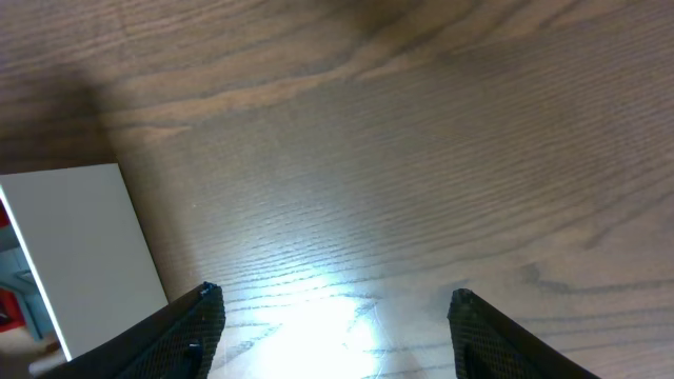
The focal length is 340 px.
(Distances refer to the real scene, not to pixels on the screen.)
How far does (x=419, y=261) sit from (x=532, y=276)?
9.4 cm

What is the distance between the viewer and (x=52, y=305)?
19.1cm

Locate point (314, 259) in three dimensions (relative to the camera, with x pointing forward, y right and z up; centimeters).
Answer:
(28.8, -1.6, -6.0)

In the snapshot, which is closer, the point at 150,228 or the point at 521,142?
the point at 521,142

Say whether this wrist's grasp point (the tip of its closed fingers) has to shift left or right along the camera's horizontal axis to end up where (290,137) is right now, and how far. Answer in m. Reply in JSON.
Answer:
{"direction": "left", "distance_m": 0.035}

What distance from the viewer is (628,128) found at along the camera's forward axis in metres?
0.26

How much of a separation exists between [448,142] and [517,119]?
5.6cm

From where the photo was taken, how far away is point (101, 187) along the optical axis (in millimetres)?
256

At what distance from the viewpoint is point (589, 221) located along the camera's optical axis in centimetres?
27.4

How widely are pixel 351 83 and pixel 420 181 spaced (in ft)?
0.31

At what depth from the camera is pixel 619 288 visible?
0.28m

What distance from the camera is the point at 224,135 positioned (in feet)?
0.91

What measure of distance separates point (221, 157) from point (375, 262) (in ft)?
0.51

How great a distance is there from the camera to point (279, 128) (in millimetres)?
275

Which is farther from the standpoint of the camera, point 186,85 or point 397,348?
point 397,348

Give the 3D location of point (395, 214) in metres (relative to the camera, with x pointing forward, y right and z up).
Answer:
(0.281, 0.050, -0.022)

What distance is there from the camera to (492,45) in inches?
10.23

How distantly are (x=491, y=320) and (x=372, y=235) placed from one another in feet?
0.69

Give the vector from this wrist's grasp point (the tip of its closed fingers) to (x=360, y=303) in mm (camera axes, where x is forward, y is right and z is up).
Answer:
(197, 23, -64)

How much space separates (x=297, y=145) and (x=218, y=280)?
0.444ft

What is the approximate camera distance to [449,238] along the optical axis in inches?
11.08

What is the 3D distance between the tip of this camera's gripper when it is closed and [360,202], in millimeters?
188

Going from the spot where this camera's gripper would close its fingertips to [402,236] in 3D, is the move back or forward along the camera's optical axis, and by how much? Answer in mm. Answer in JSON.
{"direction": "forward", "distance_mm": 188}

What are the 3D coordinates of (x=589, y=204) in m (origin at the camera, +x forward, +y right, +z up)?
(0.273, 0.206, -0.014)
